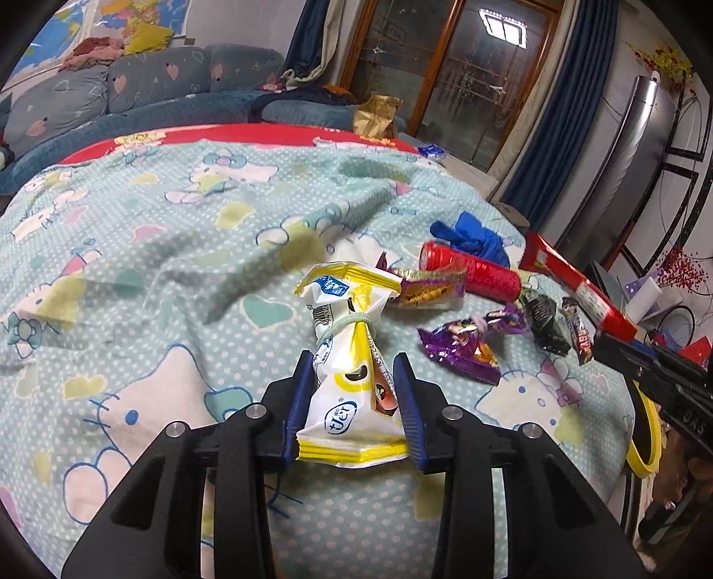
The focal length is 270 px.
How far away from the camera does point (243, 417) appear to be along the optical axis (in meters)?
0.073

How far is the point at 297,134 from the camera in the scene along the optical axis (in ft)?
1.419

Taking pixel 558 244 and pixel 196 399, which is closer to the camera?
pixel 196 399

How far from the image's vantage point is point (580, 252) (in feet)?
4.428

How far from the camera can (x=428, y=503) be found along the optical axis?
9.5 cm

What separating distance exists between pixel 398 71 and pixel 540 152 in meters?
1.451

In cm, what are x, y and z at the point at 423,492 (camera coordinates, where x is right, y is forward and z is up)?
(3.2, 9.9, -9.2)

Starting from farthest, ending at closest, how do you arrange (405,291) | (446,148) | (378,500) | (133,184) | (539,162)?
(446,148), (539,162), (133,184), (405,291), (378,500)

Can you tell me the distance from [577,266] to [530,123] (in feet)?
3.470

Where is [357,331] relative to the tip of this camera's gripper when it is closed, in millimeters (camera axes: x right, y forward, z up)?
(1, -15, 18)

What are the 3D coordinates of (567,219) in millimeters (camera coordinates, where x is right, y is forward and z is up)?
(1669, 1617, 574)

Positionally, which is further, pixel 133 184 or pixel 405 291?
pixel 133 184

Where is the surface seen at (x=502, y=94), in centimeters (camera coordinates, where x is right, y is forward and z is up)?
(123.7, 158.2, 165.5)

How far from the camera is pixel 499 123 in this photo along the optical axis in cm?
174.0

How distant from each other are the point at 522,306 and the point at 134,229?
1.135ft

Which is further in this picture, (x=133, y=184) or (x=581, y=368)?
(x=133, y=184)

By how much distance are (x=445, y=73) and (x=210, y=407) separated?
8.791 ft

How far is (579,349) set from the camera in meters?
0.192

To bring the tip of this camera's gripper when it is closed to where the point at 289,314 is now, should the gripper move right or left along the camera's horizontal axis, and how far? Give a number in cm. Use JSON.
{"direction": "left", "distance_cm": 3.7}

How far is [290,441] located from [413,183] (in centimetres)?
36.5

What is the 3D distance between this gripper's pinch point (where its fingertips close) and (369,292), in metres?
0.036

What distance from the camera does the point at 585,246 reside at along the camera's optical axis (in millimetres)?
1312

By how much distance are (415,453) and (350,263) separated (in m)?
0.099

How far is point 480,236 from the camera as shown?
0.817 ft

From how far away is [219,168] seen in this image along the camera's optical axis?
249 mm

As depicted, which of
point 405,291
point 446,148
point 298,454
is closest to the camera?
point 298,454

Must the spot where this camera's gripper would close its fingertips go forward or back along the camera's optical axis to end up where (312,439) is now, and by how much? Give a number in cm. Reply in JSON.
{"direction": "back", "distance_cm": 5.0}
